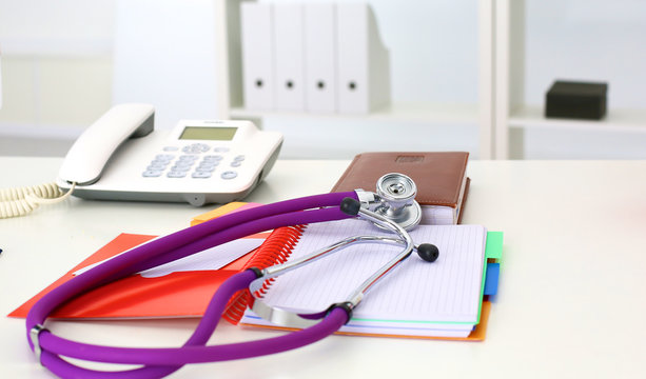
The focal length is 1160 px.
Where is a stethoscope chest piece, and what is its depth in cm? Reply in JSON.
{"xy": [398, 200], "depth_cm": 98.3}
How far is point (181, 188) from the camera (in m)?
1.125
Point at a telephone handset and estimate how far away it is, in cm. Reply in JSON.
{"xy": [104, 141], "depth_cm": 117.0}
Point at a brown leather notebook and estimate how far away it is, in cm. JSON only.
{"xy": [426, 176], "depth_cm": 109.0}
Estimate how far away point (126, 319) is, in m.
0.882
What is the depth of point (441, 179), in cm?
108.0
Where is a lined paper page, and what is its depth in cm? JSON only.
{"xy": [397, 286], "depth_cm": 88.7}
